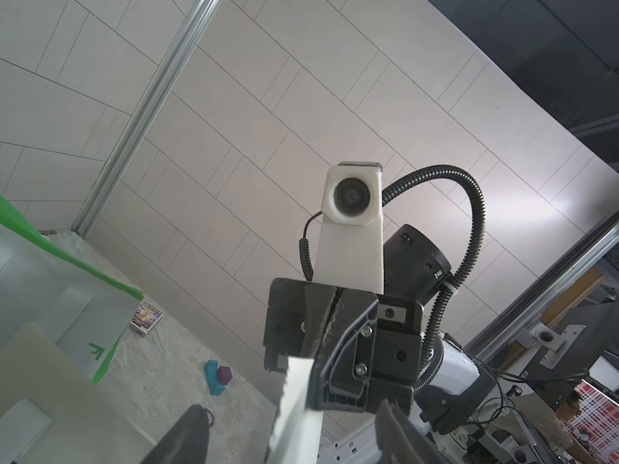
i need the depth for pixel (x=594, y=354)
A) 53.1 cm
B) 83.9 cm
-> A
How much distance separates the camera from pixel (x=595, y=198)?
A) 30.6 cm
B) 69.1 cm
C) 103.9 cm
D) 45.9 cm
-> B
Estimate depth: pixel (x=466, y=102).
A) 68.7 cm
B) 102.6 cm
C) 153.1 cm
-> A
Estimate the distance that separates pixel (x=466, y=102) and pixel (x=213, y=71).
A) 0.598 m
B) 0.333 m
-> A
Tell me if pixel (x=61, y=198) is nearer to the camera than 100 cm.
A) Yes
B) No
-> A
